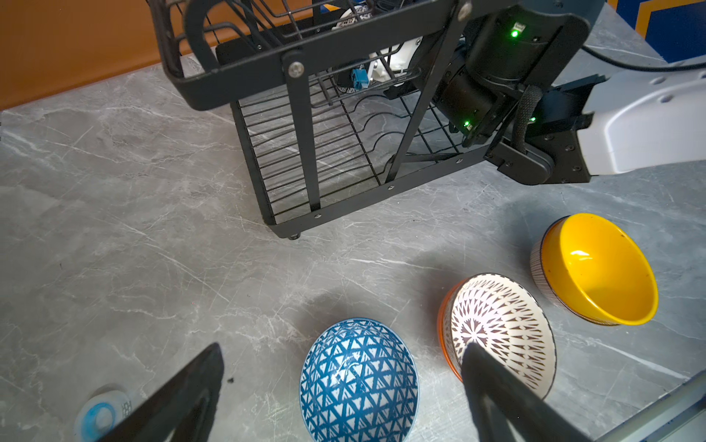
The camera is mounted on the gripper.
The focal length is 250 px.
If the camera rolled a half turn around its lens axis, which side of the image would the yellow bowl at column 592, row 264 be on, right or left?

left

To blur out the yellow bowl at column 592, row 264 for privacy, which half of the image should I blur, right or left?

right

